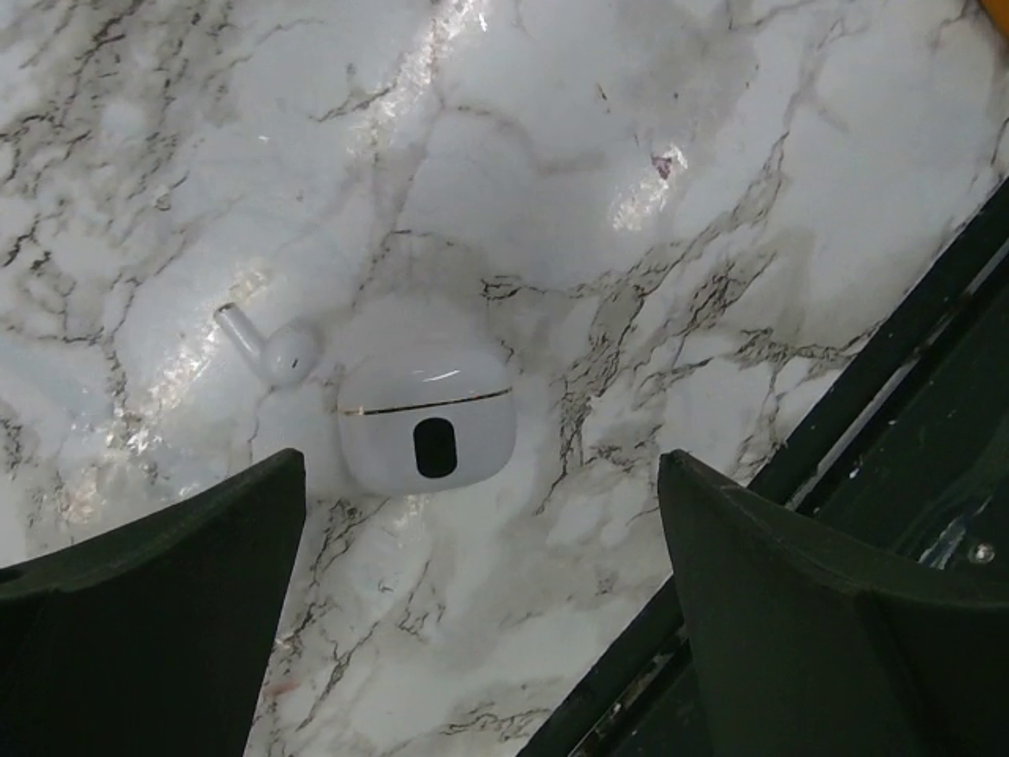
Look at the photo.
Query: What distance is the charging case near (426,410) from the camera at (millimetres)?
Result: 181 millimetres
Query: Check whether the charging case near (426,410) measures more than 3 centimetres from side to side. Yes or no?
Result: yes
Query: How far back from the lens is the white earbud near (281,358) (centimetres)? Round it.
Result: 18 centimetres
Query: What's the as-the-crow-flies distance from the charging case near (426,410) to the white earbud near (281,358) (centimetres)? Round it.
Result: 4 centimetres
